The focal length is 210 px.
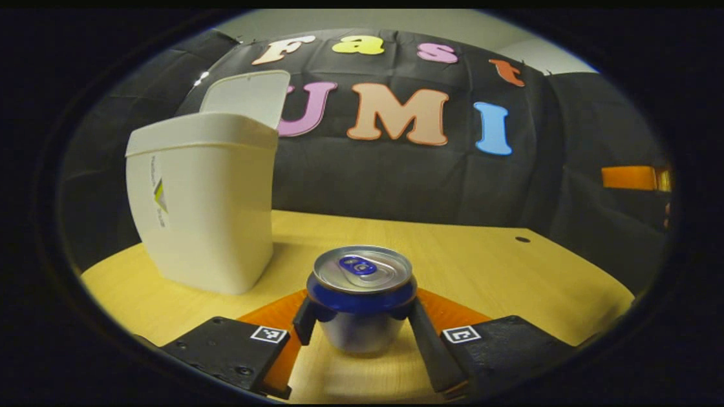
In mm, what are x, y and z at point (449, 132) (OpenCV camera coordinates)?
(303, -282, 624)

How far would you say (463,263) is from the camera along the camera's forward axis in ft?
1.289

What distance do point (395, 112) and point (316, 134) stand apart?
28.9 cm

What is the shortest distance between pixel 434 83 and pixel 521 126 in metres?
0.408

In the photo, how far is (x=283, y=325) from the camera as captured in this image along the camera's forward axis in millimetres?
81

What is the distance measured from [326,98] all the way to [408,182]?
45.1 cm

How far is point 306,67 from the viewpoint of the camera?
1.990 feet

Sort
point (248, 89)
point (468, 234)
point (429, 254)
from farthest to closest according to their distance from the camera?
point (468, 234)
point (429, 254)
point (248, 89)

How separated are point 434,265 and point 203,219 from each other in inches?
16.29

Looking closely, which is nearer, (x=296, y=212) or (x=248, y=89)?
(x=248, y=89)

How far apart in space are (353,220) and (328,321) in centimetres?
58.1

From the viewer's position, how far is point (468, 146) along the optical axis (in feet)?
2.064

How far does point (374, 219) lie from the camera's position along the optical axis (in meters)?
0.716

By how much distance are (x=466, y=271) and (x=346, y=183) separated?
50.3 centimetres

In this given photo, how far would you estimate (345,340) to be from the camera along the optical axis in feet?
0.364

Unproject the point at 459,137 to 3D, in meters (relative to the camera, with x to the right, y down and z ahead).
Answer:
(0.340, -0.265, 0.625)

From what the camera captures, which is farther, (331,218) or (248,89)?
(331,218)

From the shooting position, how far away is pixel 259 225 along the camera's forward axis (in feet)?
0.891

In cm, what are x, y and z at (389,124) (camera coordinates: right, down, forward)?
(9.2, -30.5, 63.8)

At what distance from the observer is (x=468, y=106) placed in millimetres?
589

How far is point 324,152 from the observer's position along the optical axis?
0.686 meters

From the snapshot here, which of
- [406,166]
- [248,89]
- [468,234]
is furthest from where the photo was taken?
[406,166]

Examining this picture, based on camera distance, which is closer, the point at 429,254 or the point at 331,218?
the point at 429,254
